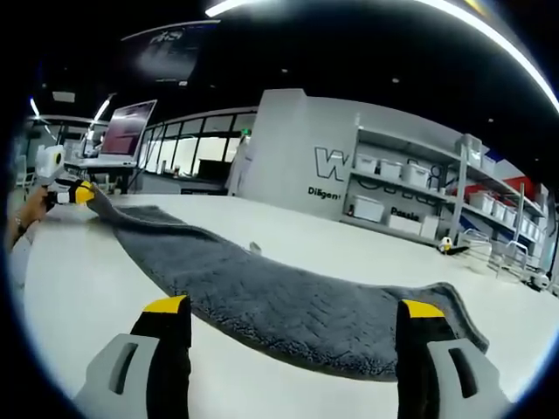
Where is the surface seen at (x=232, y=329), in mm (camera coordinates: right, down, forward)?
(-49, 94, 130)

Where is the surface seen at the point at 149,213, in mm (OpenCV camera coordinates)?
(-350, -10, 363)

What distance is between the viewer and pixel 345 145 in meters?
2.587

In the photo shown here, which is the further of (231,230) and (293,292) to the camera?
(231,230)

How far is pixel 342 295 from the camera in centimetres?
22.0

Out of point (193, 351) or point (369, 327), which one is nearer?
point (193, 351)

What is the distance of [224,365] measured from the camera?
94mm

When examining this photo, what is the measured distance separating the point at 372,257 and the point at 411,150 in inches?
95.44

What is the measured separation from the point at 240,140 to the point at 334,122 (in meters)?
1.531

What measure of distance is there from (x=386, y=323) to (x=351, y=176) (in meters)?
2.643

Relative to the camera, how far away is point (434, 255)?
0.629 m

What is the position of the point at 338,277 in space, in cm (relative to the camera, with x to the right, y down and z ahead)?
(8.0, 10.0, 29.2)

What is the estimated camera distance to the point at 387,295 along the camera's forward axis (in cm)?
22.3

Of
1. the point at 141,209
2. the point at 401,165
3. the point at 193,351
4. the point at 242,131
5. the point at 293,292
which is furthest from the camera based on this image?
the point at 242,131

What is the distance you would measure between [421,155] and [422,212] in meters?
0.845

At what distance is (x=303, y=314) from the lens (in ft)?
0.553

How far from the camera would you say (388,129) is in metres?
2.347

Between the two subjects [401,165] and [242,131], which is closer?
[401,165]

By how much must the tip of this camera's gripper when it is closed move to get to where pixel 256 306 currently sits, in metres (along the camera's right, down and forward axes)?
(-0.045, 0.034, 0.040)

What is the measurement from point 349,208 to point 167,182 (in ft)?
8.193

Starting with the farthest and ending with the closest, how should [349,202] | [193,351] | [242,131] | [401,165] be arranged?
[242,131] > [349,202] > [401,165] > [193,351]

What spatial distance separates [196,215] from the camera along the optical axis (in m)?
0.491

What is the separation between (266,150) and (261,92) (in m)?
1.337

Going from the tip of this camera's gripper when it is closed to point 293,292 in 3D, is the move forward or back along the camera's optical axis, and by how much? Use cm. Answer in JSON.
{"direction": "forward", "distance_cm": 8.1}

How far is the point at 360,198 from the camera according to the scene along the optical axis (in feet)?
7.192

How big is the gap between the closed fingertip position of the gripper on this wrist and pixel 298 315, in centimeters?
5.7

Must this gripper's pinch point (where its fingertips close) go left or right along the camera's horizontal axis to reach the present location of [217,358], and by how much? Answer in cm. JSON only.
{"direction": "left", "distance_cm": 6.5}
